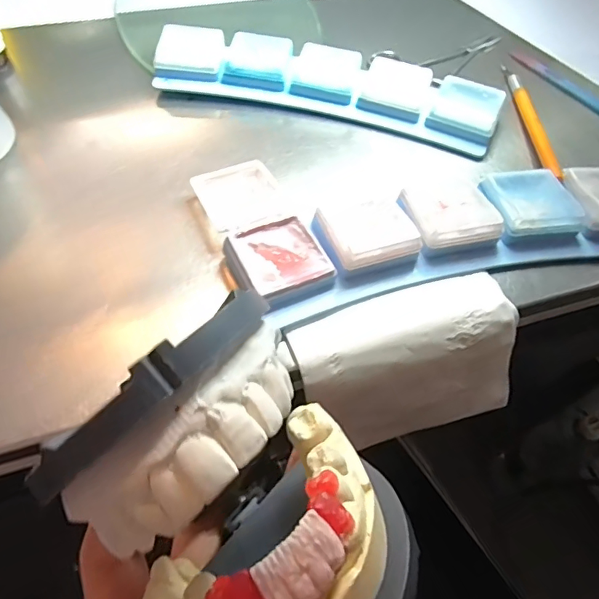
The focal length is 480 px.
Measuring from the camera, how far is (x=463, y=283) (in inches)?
9.40

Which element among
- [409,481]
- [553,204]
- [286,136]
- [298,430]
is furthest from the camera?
[409,481]

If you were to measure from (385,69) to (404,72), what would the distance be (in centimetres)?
1.3

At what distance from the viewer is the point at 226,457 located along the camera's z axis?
0.309ft

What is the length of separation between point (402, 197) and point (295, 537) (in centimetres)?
18.3

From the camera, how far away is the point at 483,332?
23.0 centimetres

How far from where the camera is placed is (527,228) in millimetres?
246

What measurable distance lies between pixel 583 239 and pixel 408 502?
0.262 metres

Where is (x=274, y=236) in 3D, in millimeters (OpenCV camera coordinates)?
(-12, -31, 231)

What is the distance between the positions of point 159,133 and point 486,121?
0.202 meters

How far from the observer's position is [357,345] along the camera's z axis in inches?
8.53

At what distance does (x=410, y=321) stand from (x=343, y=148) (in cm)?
12.2

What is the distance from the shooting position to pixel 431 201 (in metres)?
0.243

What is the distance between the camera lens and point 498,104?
29.8 centimetres

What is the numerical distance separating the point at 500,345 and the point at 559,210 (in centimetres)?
8.1

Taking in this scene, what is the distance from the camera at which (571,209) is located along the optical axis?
0.829 ft

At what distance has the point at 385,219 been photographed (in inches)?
9.39

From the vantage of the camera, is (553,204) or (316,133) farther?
(316,133)

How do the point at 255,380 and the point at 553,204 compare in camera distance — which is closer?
the point at 255,380

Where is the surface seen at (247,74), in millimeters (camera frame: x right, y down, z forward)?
(-34, -148, 301)

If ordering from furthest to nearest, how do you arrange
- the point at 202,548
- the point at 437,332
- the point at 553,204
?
the point at 553,204, the point at 437,332, the point at 202,548

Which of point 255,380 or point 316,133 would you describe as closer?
point 255,380

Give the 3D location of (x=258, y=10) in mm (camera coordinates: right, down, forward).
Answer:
(-34, -240, 376)
